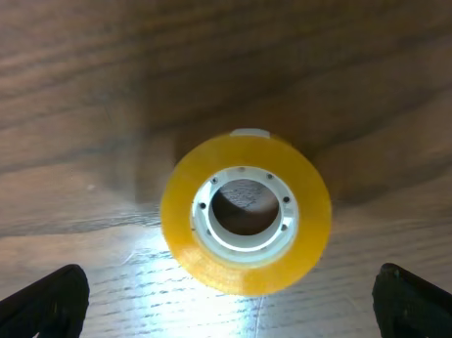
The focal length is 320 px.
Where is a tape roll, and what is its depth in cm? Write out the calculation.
Pixel: (249, 265)
Edges: (187, 155), (306, 274)
Size in the image = sqrt((306 - 187)**2 + (274 - 155)**2) = 168 px
Real size ~ 5.5 cm
Distance from the camera = focal length * real size / size in the image = 320 * 5.5 / 168 = 10.5 cm
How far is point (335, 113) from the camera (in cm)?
11.0
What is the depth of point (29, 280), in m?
0.136
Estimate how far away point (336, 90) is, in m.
0.108
